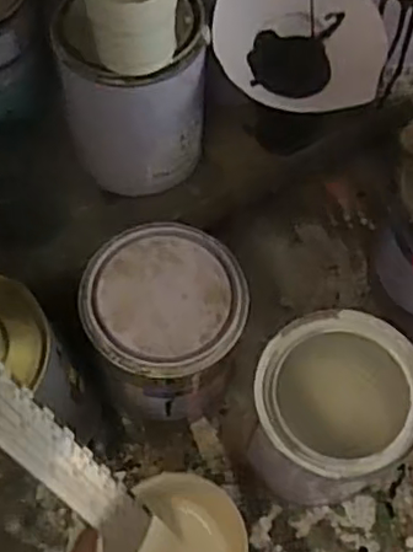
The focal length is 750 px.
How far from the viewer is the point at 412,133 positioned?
0.519 m

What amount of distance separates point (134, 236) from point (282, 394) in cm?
16.2

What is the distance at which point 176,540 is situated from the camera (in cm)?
49.1

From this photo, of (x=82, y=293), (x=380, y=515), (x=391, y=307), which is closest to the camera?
(x=82, y=293)

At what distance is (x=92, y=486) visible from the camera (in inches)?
16.79

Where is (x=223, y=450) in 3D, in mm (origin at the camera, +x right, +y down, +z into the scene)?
(12, 133, 564)

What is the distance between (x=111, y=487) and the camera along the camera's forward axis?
0.438 meters

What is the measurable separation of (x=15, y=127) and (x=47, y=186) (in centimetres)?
5.0

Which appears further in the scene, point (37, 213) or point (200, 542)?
point (37, 213)

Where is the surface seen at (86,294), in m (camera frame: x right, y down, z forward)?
(-0.078, 0.012, 0.482)

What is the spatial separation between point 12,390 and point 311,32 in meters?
0.362

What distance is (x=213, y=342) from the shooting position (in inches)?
18.57

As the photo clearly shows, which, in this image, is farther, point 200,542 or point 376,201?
point 376,201

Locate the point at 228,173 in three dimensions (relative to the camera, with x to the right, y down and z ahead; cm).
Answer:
(1.6, -8.0, 59.4)

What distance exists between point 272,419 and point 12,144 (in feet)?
0.958

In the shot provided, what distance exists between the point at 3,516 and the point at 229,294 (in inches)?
9.67

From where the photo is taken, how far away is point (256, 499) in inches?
21.90

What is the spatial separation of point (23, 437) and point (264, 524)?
235 mm

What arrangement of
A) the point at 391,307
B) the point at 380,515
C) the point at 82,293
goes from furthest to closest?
the point at 391,307 → the point at 380,515 → the point at 82,293

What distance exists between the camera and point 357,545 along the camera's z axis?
0.542 metres

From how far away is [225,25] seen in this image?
0.540m

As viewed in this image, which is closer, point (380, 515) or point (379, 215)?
point (380, 515)

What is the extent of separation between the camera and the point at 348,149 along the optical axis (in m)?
0.669
